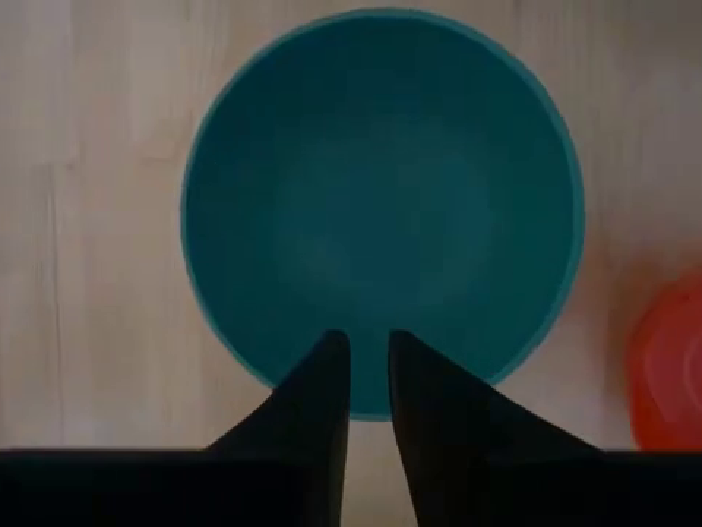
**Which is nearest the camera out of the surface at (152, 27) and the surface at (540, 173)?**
surface at (540, 173)

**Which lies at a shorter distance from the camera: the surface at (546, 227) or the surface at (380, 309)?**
surface at (546, 227)

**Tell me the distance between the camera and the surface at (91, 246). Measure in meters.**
0.302

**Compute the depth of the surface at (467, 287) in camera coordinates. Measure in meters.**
0.217

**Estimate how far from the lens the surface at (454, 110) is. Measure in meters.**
0.203

